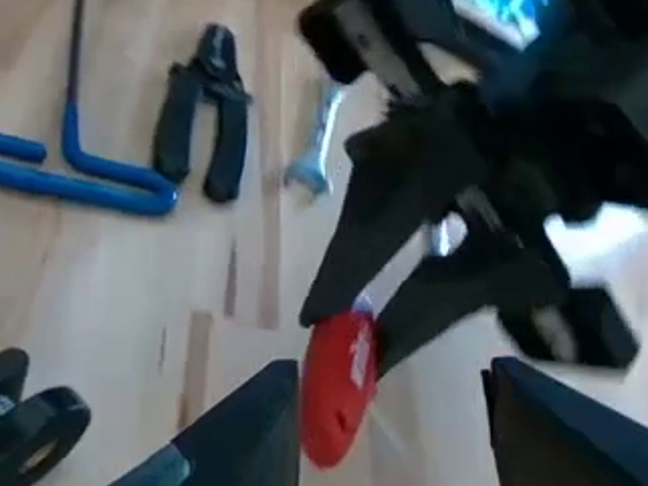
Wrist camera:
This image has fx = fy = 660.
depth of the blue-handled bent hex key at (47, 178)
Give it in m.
0.285
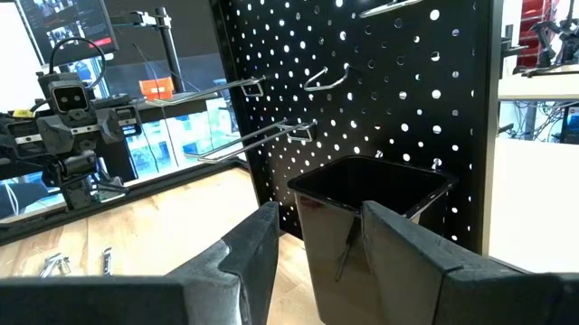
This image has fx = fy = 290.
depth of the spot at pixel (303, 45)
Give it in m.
0.281
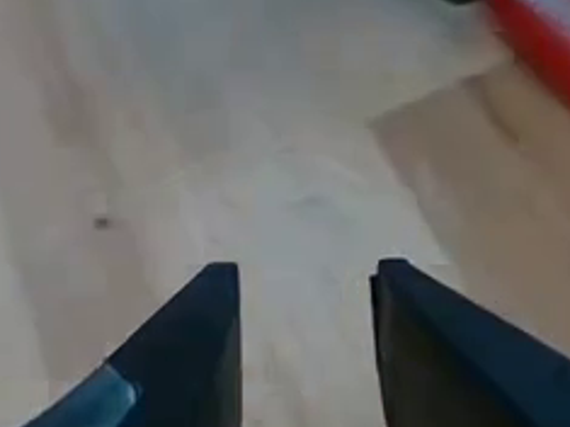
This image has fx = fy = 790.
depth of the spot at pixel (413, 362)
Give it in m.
0.088
